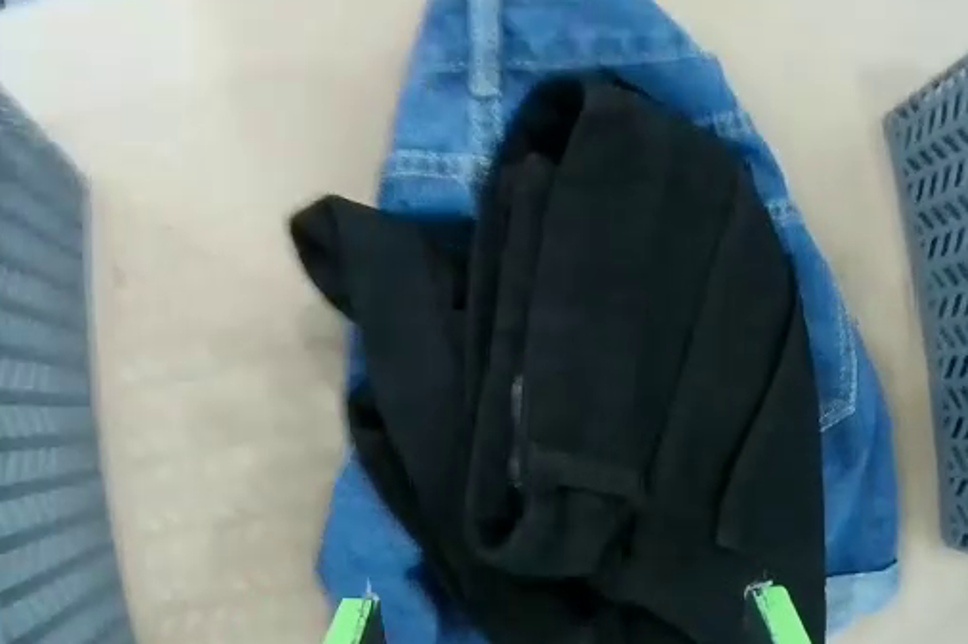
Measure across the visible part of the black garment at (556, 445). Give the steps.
True size: about 17.9 cm
Opposite edges: (403, 522), (803, 322)
Size in the image = sqrt((803 - 403)^2 + (522 - 322)^2) = 447 px
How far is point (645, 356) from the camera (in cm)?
24.3
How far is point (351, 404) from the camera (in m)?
0.251
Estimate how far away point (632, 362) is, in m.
0.239
